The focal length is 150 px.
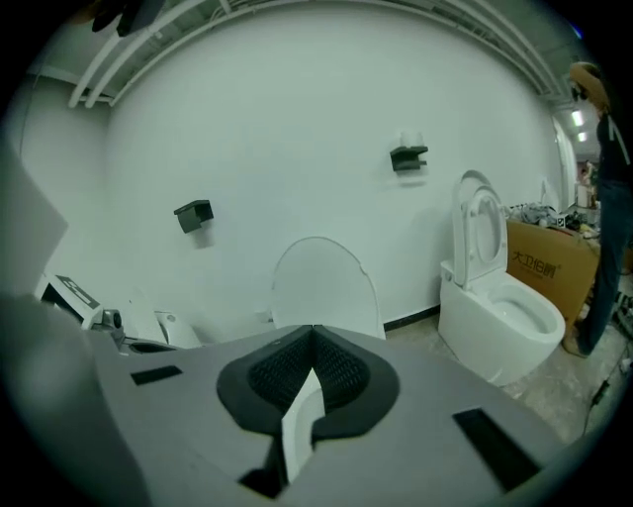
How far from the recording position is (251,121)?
0.565 meters

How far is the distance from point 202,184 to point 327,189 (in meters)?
0.666

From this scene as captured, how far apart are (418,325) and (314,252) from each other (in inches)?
39.14

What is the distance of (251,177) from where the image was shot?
64.8 centimetres

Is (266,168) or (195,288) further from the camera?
(195,288)

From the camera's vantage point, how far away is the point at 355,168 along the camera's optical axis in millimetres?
645

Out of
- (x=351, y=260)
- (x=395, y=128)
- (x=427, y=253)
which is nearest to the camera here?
(x=351, y=260)

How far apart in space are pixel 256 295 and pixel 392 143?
110.8 centimetres

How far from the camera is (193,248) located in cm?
74.5

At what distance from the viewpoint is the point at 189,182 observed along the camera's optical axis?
0.637 metres

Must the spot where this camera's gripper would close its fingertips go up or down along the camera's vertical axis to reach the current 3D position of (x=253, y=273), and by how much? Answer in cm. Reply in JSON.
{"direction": "down", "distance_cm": 7.3}

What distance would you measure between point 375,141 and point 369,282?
0.665m

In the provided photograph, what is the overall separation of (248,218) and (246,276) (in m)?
0.327

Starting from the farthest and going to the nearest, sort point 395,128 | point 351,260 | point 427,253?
1. point 427,253
2. point 395,128
3. point 351,260

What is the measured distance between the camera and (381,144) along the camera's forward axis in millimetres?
607

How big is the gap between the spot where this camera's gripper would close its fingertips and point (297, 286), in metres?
0.377

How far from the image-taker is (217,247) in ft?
2.444

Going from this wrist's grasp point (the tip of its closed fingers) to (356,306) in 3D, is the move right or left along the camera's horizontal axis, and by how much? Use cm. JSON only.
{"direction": "right", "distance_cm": 13.4}

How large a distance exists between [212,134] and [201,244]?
0.610 m

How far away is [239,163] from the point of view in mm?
626

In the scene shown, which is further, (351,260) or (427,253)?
(427,253)

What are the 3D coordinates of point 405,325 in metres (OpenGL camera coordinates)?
(0.627, -0.527, -0.910)

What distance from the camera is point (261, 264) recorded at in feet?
2.545

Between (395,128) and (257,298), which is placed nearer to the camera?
(395,128)

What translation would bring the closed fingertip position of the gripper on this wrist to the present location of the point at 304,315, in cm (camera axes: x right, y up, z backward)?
(-3.5, -16.4, -37.5)

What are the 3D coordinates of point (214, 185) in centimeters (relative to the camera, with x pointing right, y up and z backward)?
(-53.1, 33.9, -65.1)

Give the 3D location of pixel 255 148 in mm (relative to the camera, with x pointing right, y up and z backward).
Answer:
(-293, 495, -607)
